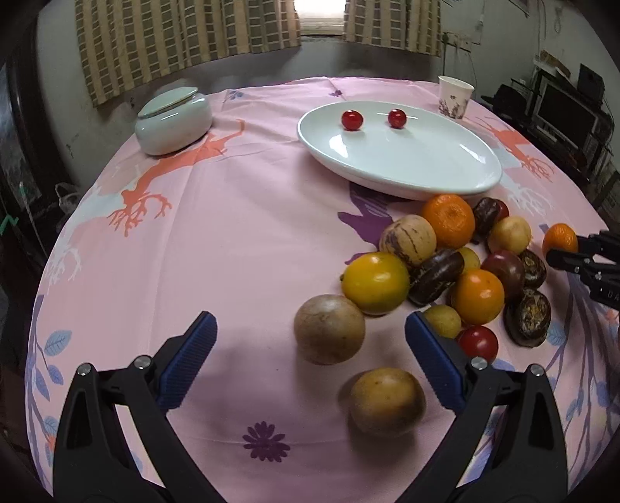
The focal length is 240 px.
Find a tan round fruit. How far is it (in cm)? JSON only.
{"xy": [330, 325], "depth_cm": 11.7}
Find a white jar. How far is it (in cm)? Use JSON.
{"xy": [177, 116], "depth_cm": 27.5}
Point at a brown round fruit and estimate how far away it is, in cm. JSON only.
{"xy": [504, 264], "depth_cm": 12.8}
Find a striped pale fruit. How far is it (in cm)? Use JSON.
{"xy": [410, 238], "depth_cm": 14.2}
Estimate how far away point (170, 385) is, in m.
0.061
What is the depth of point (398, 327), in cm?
14.1
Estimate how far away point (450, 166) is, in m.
0.248
